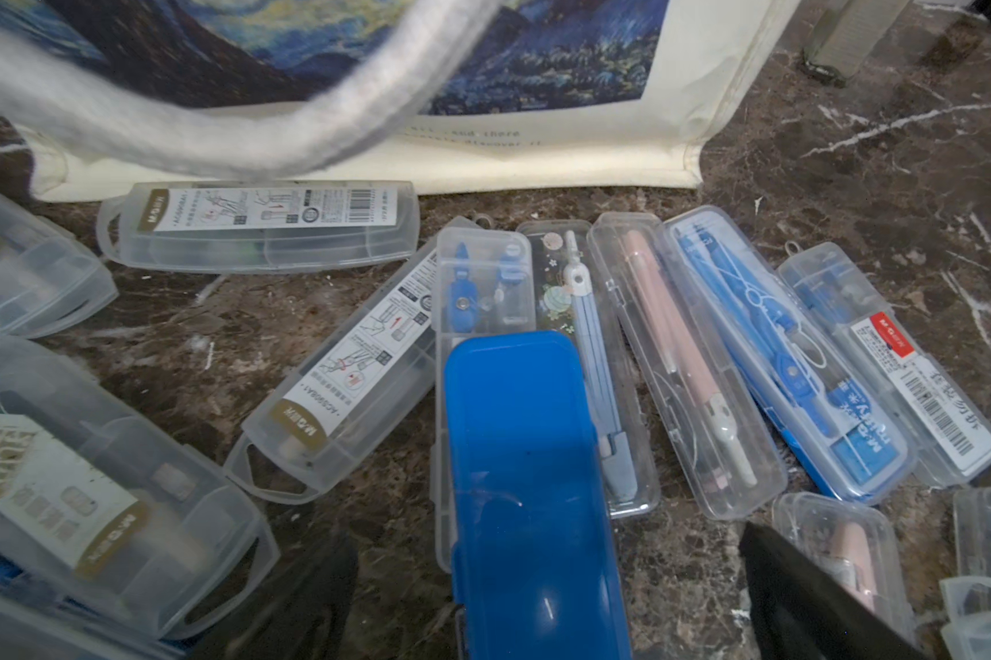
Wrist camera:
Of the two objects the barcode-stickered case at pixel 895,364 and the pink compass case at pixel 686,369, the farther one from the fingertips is the barcode-stickered case.
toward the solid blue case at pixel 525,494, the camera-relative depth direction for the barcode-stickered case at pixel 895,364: closer
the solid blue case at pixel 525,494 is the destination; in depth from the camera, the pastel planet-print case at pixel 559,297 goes closer
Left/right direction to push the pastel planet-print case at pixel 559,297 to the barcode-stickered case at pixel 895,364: right.
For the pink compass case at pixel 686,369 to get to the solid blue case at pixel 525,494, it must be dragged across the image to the left.
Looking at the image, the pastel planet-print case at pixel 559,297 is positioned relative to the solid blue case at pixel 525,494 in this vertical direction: up.
